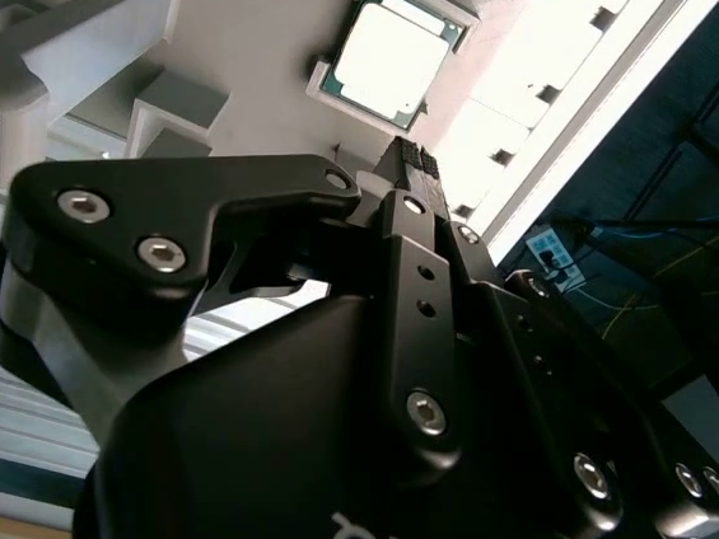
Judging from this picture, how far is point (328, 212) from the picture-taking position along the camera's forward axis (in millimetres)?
114

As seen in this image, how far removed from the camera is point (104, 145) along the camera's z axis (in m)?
0.28

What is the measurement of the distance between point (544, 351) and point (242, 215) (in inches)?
2.54

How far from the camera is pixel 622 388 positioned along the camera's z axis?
0.10 meters

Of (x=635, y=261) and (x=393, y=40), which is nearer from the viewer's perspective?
(x=393, y=40)

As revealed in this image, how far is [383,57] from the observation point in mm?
223

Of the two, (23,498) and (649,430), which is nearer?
(649,430)

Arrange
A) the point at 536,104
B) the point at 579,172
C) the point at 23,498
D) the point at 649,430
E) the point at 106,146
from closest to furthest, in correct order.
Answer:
the point at 649,430 < the point at 536,104 < the point at 106,146 < the point at 23,498 < the point at 579,172

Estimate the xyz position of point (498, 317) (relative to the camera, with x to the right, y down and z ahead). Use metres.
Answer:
(0.028, 0.010, 0.102)

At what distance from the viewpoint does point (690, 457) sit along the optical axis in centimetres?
9.5

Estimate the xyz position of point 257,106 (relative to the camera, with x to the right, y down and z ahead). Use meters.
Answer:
(-0.051, -0.083, 0.256)

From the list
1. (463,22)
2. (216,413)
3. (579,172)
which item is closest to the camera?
(216,413)

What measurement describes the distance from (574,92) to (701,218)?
4.018ft

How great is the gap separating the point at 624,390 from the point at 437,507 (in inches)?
2.32

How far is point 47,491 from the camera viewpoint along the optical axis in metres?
0.96

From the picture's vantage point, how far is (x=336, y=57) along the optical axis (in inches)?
8.91

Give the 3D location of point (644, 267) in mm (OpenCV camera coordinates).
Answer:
(762, -5, 1328)

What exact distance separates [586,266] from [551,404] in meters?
1.38

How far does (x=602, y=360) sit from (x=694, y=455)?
0.081 feet

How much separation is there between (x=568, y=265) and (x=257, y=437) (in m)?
1.40

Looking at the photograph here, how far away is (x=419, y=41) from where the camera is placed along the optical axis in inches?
8.60

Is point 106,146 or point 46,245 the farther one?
point 106,146

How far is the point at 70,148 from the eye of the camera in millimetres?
283
